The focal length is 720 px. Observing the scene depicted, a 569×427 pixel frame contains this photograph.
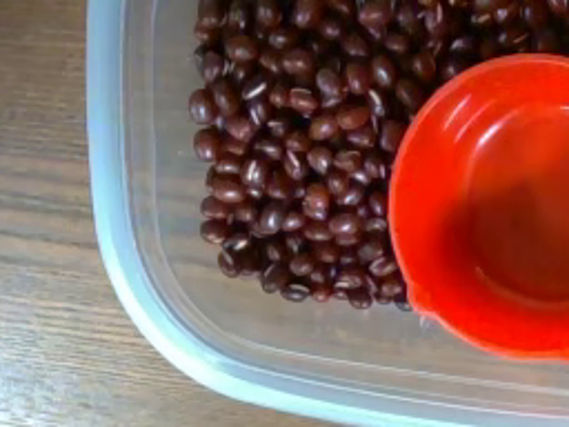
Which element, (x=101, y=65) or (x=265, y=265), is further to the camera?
(x=265, y=265)

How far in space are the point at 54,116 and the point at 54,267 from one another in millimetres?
50

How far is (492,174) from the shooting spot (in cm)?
15.1

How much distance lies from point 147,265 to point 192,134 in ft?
0.107

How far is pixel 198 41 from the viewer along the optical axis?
16.9 cm

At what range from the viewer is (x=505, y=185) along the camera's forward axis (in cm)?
15.0

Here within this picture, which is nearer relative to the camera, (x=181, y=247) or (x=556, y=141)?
(x=556, y=141)

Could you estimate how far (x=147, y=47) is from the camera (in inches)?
6.23

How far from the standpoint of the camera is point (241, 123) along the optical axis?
0.169 metres

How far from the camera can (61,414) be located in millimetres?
268

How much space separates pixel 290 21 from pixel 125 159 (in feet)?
0.152

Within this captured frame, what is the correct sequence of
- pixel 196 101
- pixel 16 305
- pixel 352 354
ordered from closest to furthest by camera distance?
pixel 196 101 < pixel 352 354 < pixel 16 305

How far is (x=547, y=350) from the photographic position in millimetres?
131

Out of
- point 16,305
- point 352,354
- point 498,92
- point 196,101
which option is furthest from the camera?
point 16,305

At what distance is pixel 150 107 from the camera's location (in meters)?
0.161

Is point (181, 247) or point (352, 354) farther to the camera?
point (352, 354)

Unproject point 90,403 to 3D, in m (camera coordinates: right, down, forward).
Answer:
(-0.066, 0.066, 0.263)

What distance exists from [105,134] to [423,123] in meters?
0.066

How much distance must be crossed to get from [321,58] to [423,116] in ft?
0.104

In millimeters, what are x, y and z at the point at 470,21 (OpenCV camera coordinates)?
(40, -41, 152)

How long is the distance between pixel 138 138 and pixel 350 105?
4.6 cm

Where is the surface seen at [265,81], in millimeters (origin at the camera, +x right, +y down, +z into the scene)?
(-4, -30, 166)

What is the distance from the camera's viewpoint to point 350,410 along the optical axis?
0.492 feet
